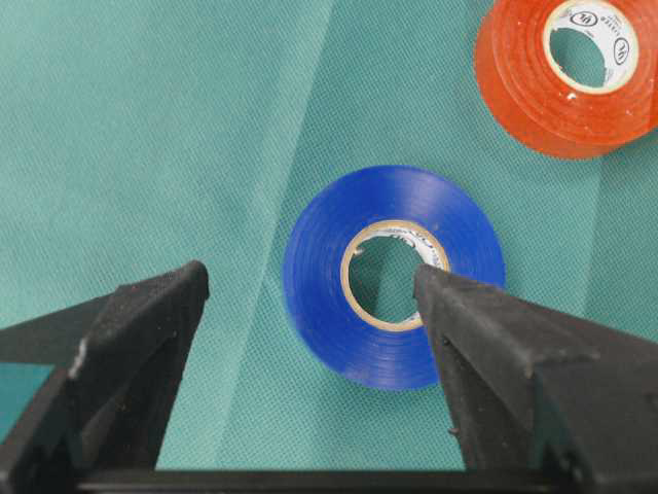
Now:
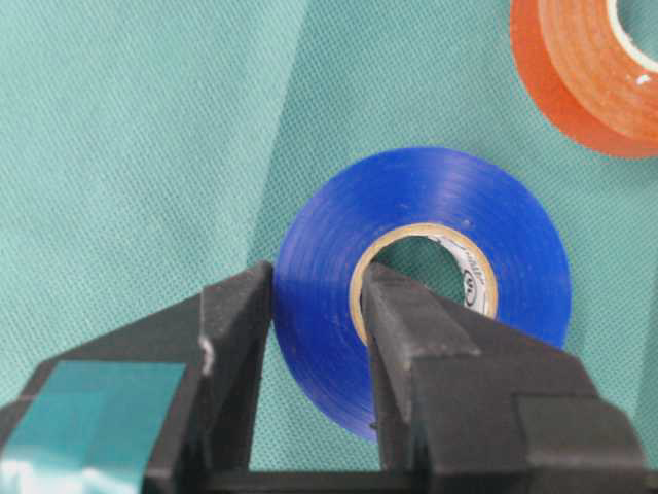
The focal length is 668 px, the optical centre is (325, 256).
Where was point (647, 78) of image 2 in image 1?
[574, 95]
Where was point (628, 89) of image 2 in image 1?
[561, 102]
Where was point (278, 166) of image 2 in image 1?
[300, 159]
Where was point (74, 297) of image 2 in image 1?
[145, 251]
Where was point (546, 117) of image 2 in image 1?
[503, 127]
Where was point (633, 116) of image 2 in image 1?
[565, 123]
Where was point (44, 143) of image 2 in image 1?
[127, 137]
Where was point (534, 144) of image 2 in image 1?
[494, 147]
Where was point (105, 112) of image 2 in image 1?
[173, 116]
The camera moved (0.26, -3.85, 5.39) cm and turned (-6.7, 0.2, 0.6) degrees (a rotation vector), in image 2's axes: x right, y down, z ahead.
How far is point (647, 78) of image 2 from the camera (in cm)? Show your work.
Same point in image 1: (574, 95)
Lens distortion: small
With the camera's turn undone = (574, 95) rotated by (6.7, -0.2, -0.6) degrees = (578, 7)
Shift in y = 7 - 78 = -71 px
Pixels from centre = 7 - 256 = -249 px
Depth = (focal length × move down - pixels from centre × move ahead) / shift = (668 × (-3.85) - (-249) × 5.39) / (-71) = (-2571.8 - (-1342.11)) / (-71) = -1229.69 / (-71) = 17.3 cm
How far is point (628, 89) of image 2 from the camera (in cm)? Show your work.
Same point in image 1: (561, 102)
Lens distortion: small
With the camera's turn undone = (561, 102) rotated by (6.7, -0.2, -0.6) degrees = (565, 15)
Shift in y = 15 - 89 = -74 px
Pixels from centre = 15 - 256 = -241 px
Depth = (focal length × move down - pixels from centre × move ahead) / shift = (668 × (-3.85) - (-241) × 5.39) / (-74) = (-2571.8 - (-1298.99)) / (-74) = -1272.81 / (-74) = 17.2 cm
